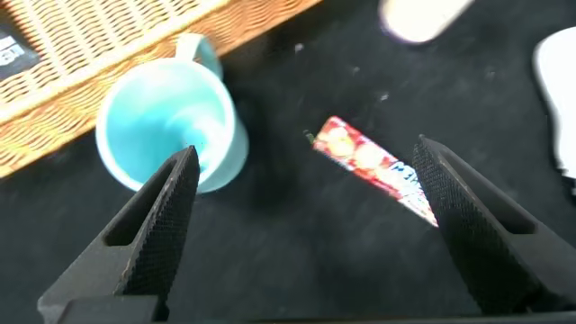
Taking depth into account, what's the distance between the mug @ (166, 135) and the spot at (522, 26)?
Answer:
33.8 centimeters
Depth to the mug @ (166, 135), please.
Answer:
24.5 centimeters
Where along the depth axis is the spot at (494, 102), counting from the camera?
Answer:
26.0 centimeters
the camera and the spot at (188, 144) less than 63 centimeters apart? Yes or no?
Answer:
Yes
Range to the spot at (296, 279)?
Answer:
24.0 centimeters
How much distance lies between the spot at (478, 76) and the spot at (188, 144), point to point?
Answer:
27.0 centimeters
What's the distance from my viewpoint to the spot at (388, 301)?
Answer:
23.7 centimeters
Give me the range from the camera to the spot at (522, 26).
Answer:
26.8 centimeters
